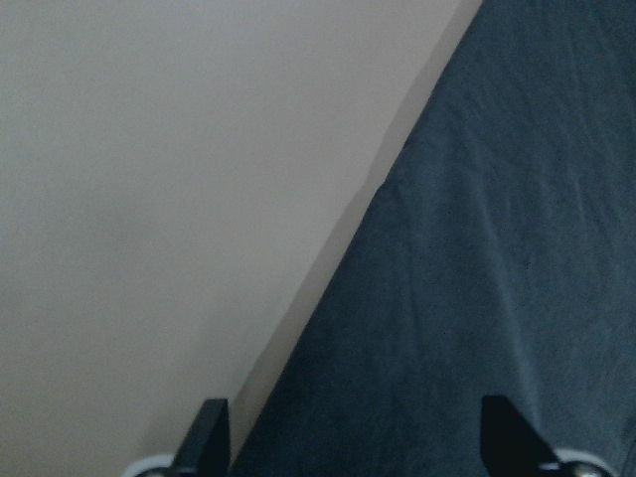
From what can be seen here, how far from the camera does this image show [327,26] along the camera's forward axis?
288 millimetres

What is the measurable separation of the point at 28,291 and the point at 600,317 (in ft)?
1.195

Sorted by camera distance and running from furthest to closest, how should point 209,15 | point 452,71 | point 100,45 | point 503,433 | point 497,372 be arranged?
point 452,71 → point 497,372 → point 209,15 → point 100,45 → point 503,433

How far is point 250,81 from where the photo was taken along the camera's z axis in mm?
249

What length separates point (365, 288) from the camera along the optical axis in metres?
0.253

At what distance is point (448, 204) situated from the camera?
29.6 cm

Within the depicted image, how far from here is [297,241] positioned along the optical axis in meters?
0.241

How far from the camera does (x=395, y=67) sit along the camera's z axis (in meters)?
0.312

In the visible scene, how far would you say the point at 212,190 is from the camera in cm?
22.2

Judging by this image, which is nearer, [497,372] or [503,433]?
[503,433]

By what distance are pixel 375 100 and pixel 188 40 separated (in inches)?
4.66

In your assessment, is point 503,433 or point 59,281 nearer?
point 503,433

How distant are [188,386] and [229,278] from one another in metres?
0.050

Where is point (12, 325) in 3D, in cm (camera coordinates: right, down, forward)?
(-11.2, 3.1, 16.9)

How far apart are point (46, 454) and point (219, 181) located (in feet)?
0.431

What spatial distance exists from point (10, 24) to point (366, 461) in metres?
0.256

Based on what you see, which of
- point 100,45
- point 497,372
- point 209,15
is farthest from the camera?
point 497,372

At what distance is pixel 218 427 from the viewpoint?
0.128 metres

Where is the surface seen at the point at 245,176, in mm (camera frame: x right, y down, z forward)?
(-37, -33, 233)

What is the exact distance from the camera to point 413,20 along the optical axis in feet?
1.098

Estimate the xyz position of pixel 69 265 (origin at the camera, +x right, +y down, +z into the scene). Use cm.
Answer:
(-9.9, 1.0, 18.4)

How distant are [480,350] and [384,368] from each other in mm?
71

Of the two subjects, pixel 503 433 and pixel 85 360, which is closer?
pixel 503 433
